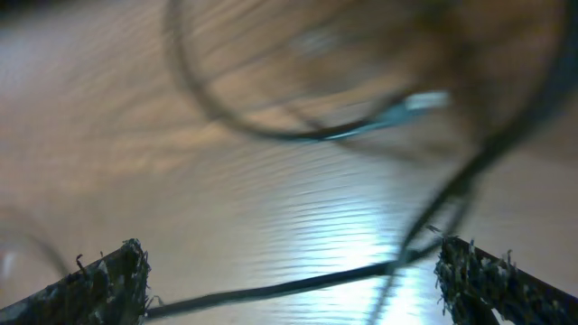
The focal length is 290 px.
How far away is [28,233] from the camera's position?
0.330m

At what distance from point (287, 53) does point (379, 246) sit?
0.401ft

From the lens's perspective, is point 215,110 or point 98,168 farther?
point 98,168

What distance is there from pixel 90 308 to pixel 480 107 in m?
0.164

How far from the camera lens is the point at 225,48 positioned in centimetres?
18.4

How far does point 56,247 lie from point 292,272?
277mm

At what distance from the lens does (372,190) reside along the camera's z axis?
16.2 cm

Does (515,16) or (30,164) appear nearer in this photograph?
(515,16)

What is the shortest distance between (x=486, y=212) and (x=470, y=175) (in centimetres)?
2.0

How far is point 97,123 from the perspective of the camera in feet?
0.813

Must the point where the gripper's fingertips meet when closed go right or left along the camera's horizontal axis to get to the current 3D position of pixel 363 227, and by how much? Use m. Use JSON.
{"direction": "right", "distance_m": 0.044}

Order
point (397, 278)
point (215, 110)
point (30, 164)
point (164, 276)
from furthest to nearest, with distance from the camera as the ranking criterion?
point (30, 164)
point (164, 276)
point (215, 110)
point (397, 278)

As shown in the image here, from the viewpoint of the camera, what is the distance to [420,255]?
158mm

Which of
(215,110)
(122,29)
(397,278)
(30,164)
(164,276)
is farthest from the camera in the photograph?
(30,164)

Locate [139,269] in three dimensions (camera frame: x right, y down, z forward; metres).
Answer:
(-0.046, 0.034, 0.091)

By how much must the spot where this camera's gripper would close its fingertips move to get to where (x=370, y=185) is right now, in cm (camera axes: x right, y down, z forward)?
(4.7, -2.1, 6.7)

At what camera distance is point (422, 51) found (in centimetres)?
14.1

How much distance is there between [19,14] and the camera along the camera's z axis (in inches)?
10.45

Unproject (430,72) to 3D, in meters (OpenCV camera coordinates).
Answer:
(0.069, -0.043, 0.141)

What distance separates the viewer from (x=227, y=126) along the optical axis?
0.194 m

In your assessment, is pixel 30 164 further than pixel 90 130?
Yes

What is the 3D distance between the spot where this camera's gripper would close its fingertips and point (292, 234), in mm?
94

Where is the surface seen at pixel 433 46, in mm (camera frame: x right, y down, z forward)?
(70, -55, 138)

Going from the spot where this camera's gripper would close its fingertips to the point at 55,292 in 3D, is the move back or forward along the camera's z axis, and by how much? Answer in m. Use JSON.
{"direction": "back", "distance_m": 0.028}

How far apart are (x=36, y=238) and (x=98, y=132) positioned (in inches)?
7.08

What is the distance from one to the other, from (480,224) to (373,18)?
0.115 metres

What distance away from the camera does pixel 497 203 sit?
139mm
